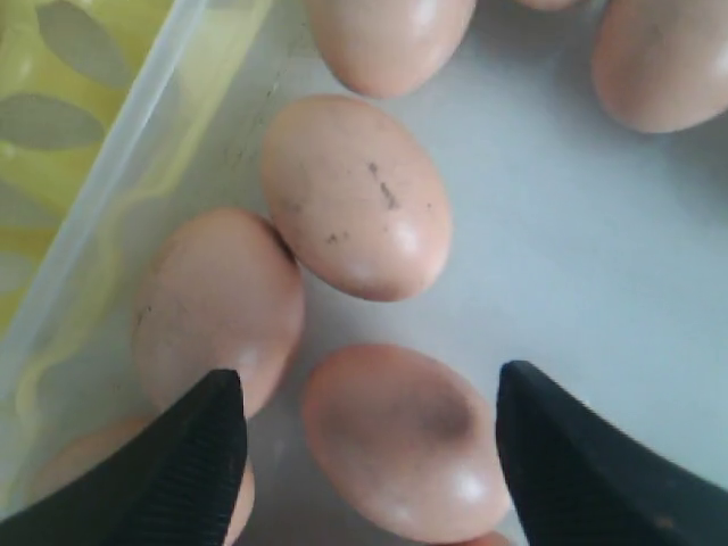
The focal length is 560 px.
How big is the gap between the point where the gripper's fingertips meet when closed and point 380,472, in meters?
0.02

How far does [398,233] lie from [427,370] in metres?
0.04

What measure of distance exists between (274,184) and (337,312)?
0.05m

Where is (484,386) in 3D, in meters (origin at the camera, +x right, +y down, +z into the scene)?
(0.038, 0.042, 0.176)

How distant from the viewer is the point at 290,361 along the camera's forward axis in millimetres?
148

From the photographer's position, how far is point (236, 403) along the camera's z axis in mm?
111

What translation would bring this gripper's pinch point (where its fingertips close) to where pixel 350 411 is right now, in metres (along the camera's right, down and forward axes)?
(-0.004, 0.004, 0.012)

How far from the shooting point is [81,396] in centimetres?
16.9

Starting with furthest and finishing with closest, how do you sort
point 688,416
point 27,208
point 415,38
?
point 688,416 → point 27,208 → point 415,38

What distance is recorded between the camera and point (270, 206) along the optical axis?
0.463 feet

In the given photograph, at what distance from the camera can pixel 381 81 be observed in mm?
140

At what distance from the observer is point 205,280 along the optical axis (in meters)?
0.14

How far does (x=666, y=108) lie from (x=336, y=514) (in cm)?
14.8

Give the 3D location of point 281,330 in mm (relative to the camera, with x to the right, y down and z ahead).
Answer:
(-20, 20, 140)

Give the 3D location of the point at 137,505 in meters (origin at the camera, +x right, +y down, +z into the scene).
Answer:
(-0.028, 0.032, 0.070)

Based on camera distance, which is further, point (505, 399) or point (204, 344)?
point (204, 344)

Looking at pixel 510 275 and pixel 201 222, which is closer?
pixel 201 222

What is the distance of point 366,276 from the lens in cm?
13.1

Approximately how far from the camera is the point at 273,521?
6.98 inches

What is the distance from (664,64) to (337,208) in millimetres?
82

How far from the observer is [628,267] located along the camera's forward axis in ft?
0.57

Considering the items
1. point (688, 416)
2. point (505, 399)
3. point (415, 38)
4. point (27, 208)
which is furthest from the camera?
point (688, 416)

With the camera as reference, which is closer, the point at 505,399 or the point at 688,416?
the point at 505,399

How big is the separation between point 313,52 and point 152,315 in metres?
0.09

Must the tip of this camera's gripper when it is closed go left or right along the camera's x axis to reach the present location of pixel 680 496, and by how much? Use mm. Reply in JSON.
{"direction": "right", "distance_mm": 37}

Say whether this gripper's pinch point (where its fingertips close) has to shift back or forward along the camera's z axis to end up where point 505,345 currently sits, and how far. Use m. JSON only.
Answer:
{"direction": "forward", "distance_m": 0.055}
